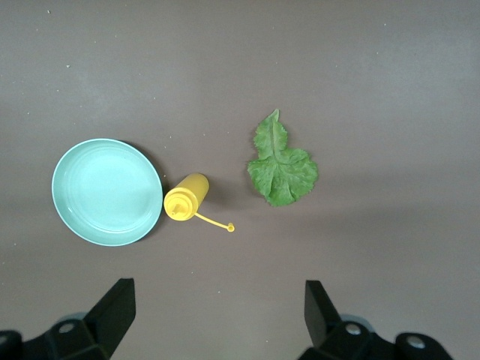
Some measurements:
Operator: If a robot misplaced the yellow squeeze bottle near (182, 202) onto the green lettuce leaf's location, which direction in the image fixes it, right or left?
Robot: left
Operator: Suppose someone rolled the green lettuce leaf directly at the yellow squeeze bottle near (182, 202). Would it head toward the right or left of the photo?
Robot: left
